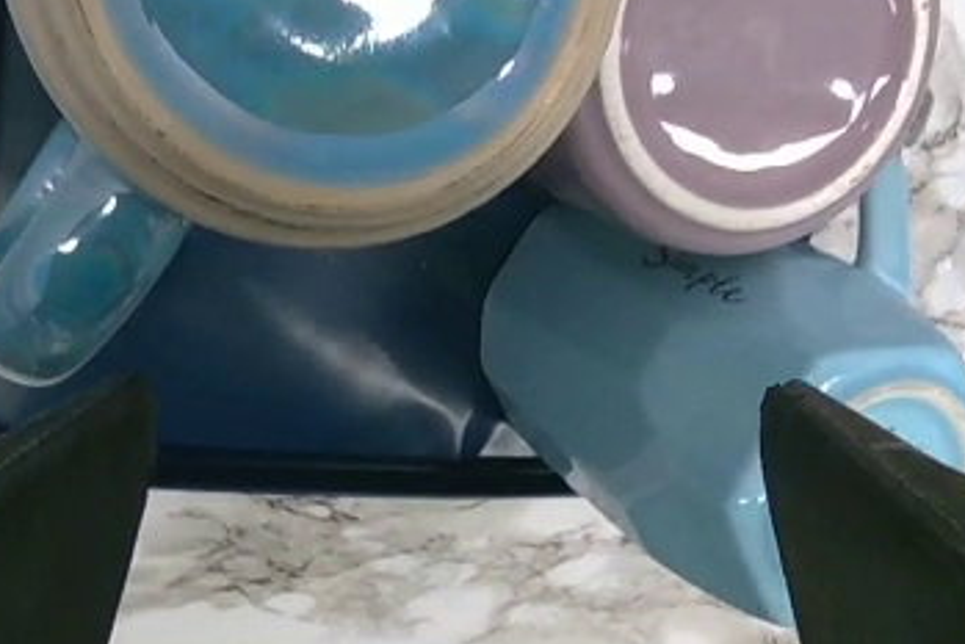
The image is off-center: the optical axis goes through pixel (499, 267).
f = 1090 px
Prompt: To reach the mug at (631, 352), what x, y, z offset in inches should be added to the fingertip position? Axes are the camera's: x right, y down, z forward.
Response: 1.3, -0.1, 2.9

